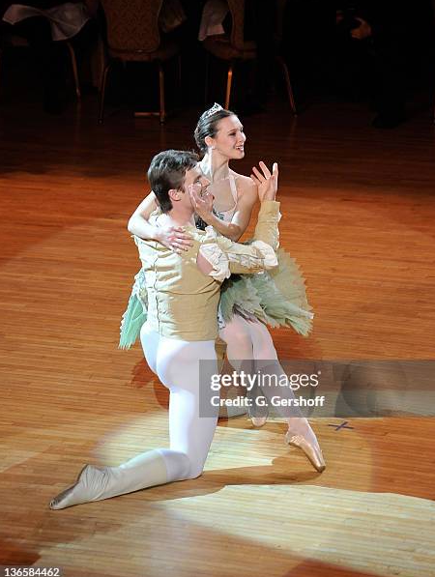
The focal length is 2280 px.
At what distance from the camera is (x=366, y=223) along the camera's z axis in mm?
12187

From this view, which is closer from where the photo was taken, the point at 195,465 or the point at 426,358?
the point at 195,465

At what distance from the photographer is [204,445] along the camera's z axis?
23.1ft

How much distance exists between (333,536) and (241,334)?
130cm

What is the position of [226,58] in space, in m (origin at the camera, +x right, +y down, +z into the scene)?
(0.06, -1.60, 15.83)

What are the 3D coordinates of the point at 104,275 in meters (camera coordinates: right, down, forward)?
(-0.52, -0.06, 10.59)

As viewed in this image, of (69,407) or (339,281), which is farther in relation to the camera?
(339,281)

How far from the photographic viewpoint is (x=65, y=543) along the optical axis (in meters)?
6.41

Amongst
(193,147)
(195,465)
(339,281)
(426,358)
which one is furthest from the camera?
(193,147)

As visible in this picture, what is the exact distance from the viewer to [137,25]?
1545 cm

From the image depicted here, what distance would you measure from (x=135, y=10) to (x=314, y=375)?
7.10 metres

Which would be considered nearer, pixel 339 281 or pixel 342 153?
pixel 339 281

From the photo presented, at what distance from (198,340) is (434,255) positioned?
4198mm

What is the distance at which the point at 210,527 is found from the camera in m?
6.63

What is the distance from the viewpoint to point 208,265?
7.02 metres

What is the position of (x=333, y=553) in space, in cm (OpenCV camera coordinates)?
(32, 74, 638)

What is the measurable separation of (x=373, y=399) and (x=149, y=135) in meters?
7.61

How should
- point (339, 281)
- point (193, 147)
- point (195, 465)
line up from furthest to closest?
point (193, 147)
point (339, 281)
point (195, 465)

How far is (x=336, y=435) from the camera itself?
7753 mm

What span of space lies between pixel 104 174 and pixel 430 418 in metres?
6.20

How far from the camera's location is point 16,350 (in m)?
8.98

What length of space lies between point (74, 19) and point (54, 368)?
8.40 meters

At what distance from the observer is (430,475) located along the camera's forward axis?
23.7 feet
